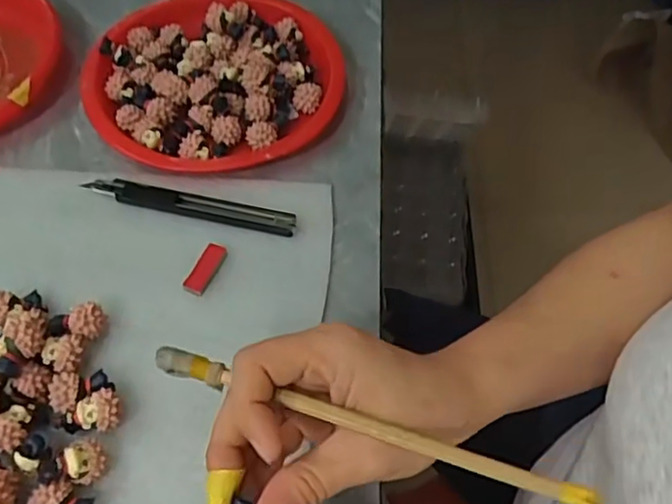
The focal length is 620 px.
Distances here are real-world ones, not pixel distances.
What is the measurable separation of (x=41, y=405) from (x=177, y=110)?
8.46 inches

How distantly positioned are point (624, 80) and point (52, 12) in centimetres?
145.2

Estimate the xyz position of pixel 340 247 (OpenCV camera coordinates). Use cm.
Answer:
(0.3, -0.3, 38.8)

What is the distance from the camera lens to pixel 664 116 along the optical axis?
1500 mm

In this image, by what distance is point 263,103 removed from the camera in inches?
16.82

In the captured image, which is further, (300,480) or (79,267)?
(79,267)

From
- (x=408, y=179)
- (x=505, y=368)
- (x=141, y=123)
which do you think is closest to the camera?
(x=505, y=368)

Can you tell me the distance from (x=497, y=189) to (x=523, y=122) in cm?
18.1

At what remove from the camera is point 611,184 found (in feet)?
5.008

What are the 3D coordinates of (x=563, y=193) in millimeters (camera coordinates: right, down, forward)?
(591, -151, 1603)

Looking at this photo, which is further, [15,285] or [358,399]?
[15,285]

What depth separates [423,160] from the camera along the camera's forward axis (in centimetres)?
124.9

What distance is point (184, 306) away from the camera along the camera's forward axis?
0.359m

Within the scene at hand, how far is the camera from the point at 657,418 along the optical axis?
24.5cm

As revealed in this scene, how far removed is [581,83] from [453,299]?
79.9cm

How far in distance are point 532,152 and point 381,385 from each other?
1419 millimetres

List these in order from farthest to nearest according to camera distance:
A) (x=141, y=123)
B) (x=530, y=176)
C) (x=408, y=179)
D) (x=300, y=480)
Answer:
(x=530, y=176)
(x=408, y=179)
(x=141, y=123)
(x=300, y=480)

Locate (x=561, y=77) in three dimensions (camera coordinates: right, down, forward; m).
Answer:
(0.556, -0.430, 1.519)

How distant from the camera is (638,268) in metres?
0.328

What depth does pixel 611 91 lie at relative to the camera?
1.536 metres

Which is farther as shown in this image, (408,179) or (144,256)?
(408,179)

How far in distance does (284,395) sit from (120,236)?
0.189m

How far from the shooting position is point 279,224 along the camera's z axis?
0.385 metres
